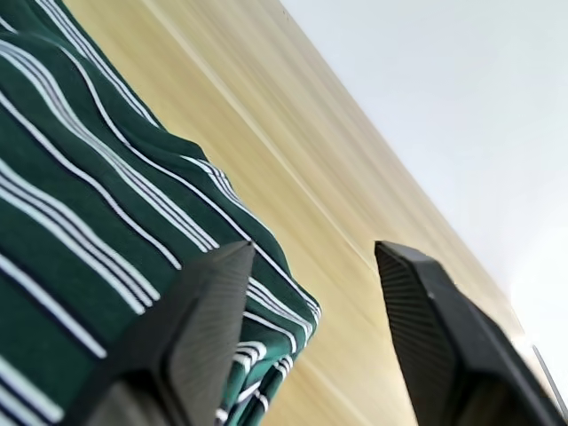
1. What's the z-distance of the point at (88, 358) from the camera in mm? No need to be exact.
Depth: 106 millimetres.
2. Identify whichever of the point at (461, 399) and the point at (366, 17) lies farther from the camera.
My answer is the point at (366, 17).
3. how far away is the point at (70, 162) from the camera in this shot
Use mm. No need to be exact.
I'd estimate 137 millimetres.
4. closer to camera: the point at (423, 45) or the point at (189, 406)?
The point at (189, 406) is closer.
